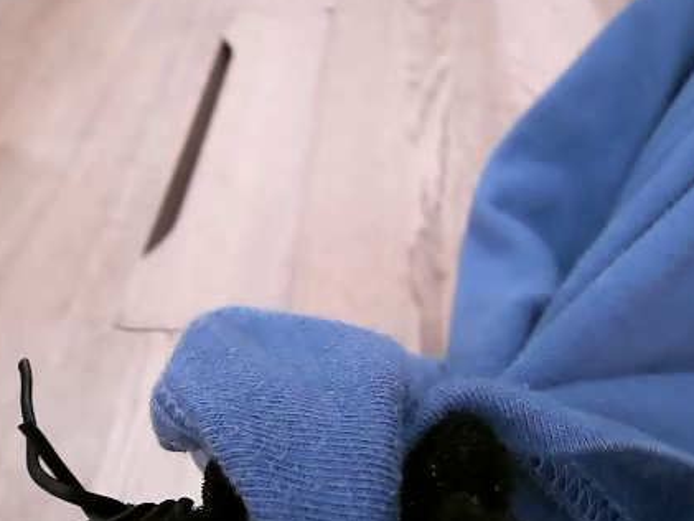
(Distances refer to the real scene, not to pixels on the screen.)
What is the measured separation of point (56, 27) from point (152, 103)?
0.142 metres

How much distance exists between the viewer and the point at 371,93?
0.361 m

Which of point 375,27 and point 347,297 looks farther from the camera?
point 375,27

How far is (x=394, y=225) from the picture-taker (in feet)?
0.954

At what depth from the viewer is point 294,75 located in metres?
0.382

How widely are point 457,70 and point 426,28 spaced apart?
5.5 centimetres

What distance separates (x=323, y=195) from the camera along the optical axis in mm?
310

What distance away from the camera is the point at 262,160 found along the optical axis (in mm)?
332

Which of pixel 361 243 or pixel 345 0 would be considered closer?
pixel 361 243

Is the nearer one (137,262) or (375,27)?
(137,262)

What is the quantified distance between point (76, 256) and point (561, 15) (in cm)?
35.4

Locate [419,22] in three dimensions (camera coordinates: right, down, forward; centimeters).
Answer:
(5.3, -17.5, 40.9)

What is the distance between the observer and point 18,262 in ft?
0.993

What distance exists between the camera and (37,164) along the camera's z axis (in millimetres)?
349

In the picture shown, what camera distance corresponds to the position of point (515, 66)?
36.5 centimetres

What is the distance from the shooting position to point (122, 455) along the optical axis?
9.21 inches

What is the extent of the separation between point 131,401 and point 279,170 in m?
0.145

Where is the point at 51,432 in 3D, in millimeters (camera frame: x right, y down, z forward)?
(-120, 70, 243)

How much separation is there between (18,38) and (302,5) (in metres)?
0.216

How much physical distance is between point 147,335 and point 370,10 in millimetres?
293

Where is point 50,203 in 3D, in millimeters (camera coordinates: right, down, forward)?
(-165, -32, 327)
